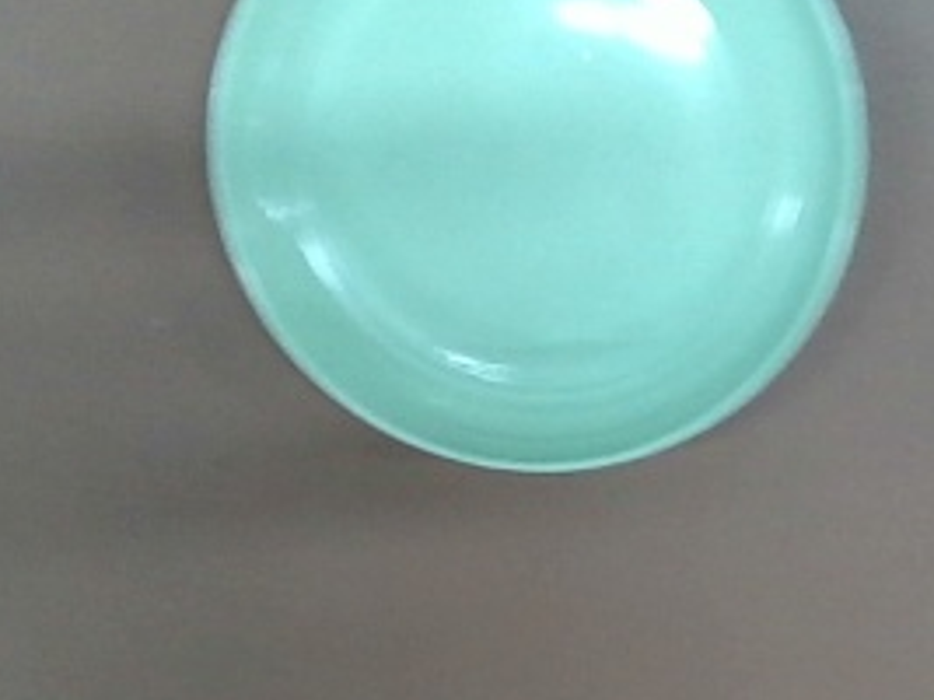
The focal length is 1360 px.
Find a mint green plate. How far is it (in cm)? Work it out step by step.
Pixel: (540, 96)
Edge pixels: (211, 141), (865, 141)
Span in pixels = 865 - 211 = 654 px
Real span ~ 19.9 cm
Distance from the camera = focal length * real span / span in pixels = 1360 * 19.9 / 654 = 41.4 cm
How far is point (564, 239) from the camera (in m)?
0.44
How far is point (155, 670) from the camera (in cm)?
48.9
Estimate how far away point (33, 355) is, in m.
0.46
